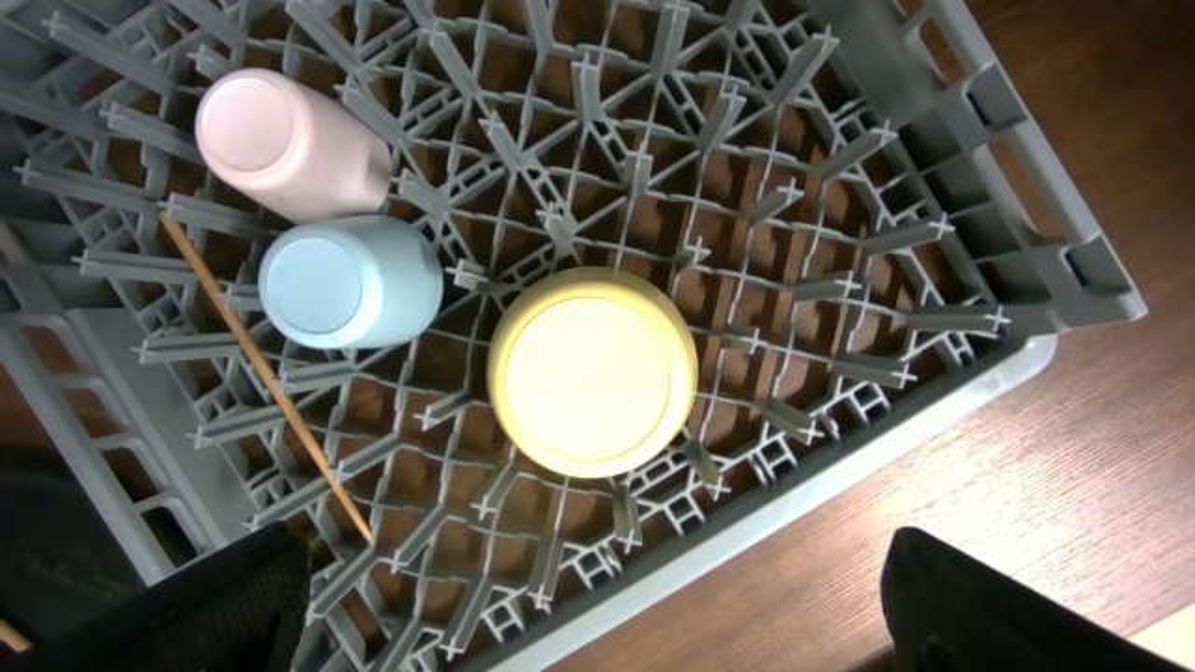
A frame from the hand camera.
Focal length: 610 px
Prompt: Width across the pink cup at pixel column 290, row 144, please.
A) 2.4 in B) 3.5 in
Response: A

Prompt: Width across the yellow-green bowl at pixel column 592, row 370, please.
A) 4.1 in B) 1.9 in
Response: A

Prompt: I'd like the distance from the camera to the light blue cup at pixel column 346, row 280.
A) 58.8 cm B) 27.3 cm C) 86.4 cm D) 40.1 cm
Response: B

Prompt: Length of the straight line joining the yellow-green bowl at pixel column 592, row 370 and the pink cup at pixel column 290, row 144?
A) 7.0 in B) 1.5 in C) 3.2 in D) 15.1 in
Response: A

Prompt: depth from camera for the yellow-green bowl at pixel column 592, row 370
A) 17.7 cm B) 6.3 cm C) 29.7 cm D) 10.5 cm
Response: C

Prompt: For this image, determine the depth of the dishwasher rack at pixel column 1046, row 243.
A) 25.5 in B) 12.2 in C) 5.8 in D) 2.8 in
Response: B

